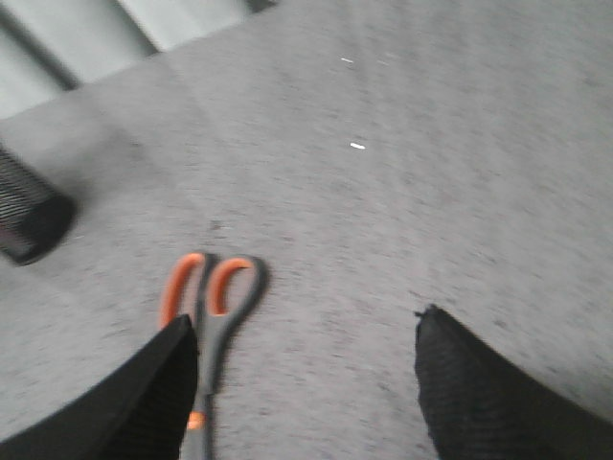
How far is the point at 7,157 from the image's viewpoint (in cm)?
40.1

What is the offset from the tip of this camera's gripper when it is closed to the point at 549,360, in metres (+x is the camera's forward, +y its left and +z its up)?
(0.105, -0.112, -0.034)

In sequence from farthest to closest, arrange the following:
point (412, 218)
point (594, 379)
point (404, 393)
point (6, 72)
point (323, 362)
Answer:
point (6, 72), point (412, 218), point (323, 362), point (404, 393), point (594, 379)

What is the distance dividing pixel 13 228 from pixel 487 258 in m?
0.40

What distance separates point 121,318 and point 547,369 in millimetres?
284

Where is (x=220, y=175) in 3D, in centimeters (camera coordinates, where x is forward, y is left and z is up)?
(40.5, 7.7, 3.8)

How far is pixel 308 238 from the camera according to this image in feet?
1.07

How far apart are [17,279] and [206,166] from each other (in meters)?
0.20

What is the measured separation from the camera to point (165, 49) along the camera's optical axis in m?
0.59

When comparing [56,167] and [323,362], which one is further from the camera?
[56,167]

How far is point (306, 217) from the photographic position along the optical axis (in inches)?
13.26

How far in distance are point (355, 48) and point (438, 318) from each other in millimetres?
377

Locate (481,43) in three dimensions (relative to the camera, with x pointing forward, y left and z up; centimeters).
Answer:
(37.1, -13.4, 13.9)

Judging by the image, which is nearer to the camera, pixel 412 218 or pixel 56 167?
pixel 412 218

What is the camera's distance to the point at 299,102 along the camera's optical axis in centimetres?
42.2

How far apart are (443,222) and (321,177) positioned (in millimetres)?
104

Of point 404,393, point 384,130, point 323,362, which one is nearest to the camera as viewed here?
point 404,393

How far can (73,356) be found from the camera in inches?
13.72

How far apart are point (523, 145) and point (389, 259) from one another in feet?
0.37

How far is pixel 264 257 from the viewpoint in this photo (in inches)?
13.04

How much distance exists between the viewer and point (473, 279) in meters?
0.26

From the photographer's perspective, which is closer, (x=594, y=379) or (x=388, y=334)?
(x=594, y=379)

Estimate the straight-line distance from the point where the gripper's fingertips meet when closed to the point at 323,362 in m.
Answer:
0.16

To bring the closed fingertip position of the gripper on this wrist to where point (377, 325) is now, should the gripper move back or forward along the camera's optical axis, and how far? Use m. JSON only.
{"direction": "forward", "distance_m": 0.149}

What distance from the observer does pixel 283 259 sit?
1.060 feet

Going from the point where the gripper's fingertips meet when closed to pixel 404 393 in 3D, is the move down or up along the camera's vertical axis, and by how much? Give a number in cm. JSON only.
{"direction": "down", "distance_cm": 5.6}

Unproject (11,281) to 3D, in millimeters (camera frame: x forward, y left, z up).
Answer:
(436, 275, -56)
